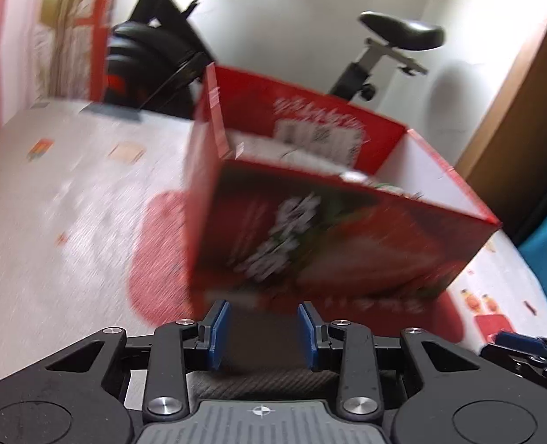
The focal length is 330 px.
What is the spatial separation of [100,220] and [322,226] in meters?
0.20

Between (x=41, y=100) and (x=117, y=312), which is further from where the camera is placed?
(x=41, y=100)

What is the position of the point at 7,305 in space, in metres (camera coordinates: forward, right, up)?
(0.180, -0.196, -0.061)

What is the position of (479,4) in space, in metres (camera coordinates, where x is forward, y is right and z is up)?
(0.656, 0.598, 0.628)

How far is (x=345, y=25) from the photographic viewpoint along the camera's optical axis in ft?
3.19

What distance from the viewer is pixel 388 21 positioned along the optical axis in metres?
0.72

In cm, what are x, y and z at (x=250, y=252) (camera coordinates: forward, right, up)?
(24.7, -1.7, -2.3)

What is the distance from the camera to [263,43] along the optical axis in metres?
1.00

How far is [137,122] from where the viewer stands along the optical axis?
451mm

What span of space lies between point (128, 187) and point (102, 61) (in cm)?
47.6

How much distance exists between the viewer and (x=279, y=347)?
229 mm

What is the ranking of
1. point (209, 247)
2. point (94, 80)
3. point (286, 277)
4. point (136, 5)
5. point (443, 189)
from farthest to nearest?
point (136, 5)
point (94, 80)
point (443, 189)
point (286, 277)
point (209, 247)

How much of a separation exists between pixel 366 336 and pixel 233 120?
1.172 ft

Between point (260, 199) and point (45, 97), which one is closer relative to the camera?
point (260, 199)

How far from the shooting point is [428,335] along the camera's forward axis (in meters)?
0.09

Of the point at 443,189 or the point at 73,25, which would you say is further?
the point at 73,25

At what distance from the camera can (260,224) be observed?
9.03 inches

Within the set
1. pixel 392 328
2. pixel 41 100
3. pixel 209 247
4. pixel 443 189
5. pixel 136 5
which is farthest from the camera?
pixel 136 5

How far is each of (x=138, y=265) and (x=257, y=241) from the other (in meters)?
0.11

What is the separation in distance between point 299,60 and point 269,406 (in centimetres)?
115.8

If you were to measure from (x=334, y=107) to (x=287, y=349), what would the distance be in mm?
316

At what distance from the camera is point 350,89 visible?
85.4 cm

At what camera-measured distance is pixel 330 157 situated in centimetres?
45.9
